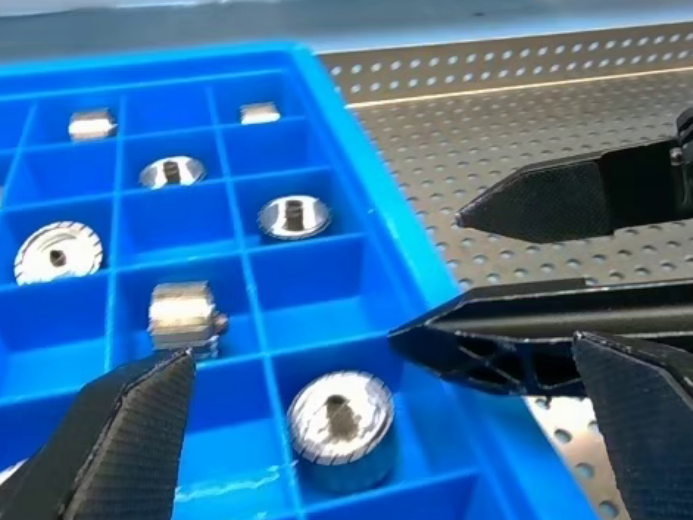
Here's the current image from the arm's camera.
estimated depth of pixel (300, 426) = 18.0 cm
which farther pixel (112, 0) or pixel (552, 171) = Pixel (112, 0)
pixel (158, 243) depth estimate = 26.4 cm
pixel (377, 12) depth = 54.8 cm
